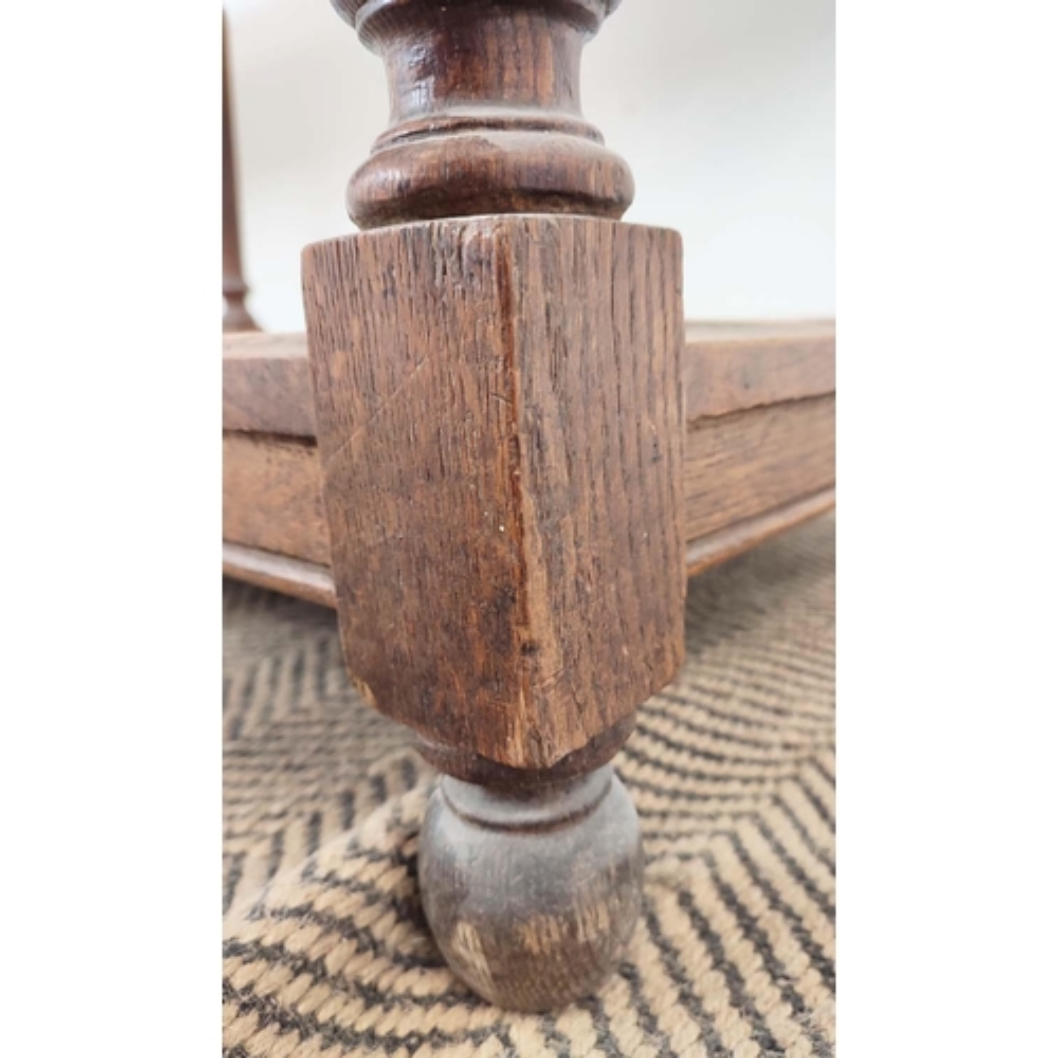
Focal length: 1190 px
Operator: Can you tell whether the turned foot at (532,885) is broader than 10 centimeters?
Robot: no
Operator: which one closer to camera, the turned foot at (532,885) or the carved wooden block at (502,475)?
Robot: the carved wooden block
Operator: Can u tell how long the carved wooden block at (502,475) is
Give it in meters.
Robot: 0.104 meters
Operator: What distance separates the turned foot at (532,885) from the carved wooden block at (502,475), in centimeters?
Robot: 9.2 centimeters
